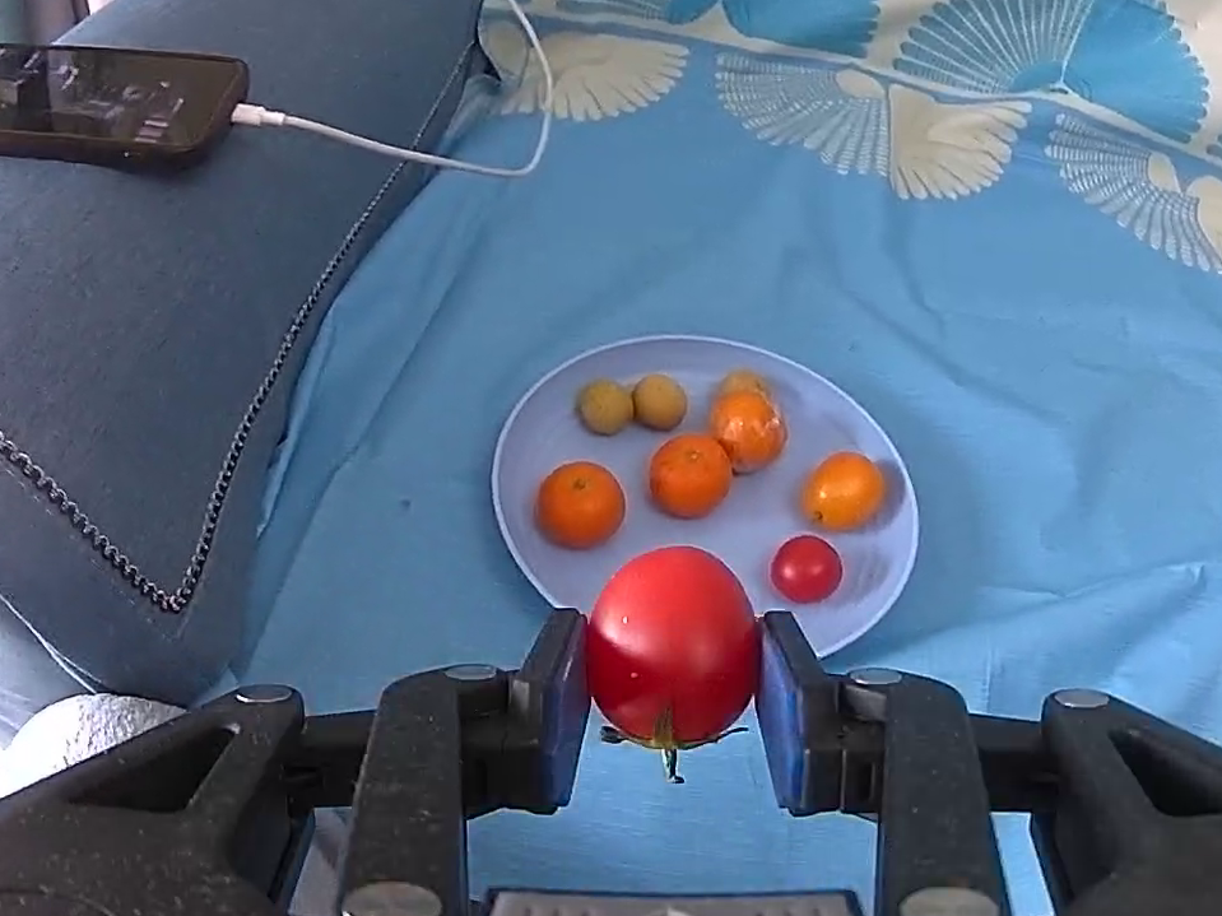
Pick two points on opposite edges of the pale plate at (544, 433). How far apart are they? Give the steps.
Real size ≈ 19.5 cm
Opposite edges: (496, 446), (918, 525)
Apparent size = √((918 − 496)² + (525 − 446)²) = 429 px
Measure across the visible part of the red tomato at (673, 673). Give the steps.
Real size ≈ 3.0 cm
Opposite edges: (673, 547), (673, 748)
Apparent size = 748 − 547 = 201 px
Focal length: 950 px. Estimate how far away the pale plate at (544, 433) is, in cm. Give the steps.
Distance from the camera = focal length × real size / apparent size = 950 × 19.5 / 429 = 43.2 cm
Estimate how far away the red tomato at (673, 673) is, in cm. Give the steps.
Distance from the camera = focal length × real size / apparent size = 950 × 3.0 / 201 = 14.2 cm
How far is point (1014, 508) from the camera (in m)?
0.462
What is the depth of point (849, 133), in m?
0.672
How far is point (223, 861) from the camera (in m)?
0.061
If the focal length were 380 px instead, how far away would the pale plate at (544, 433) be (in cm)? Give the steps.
Distance from the camera = focal length × real size / apparent size = 380 × 19.5 / 429 = 17.3 cm
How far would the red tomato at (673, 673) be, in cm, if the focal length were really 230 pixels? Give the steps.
Distance from the camera = focal length × real size / apparent size = 230 × 3.0 / 201 = 3.4 cm
